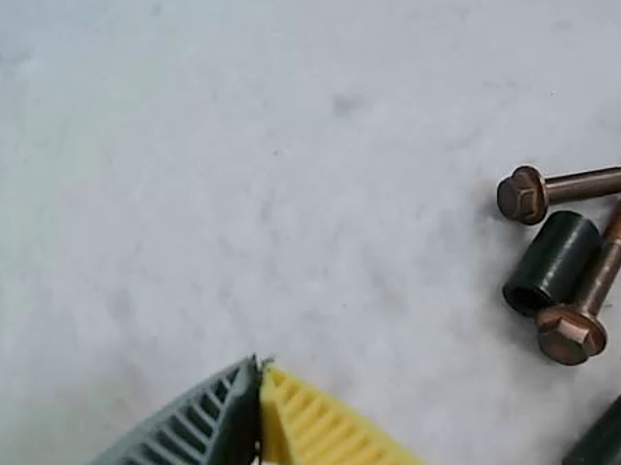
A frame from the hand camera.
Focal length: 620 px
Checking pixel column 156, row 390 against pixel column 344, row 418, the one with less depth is pixel column 344, row 418.
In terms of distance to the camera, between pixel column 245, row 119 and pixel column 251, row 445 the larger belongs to pixel column 245, row 119.
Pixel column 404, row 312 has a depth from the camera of twenty centimetres.
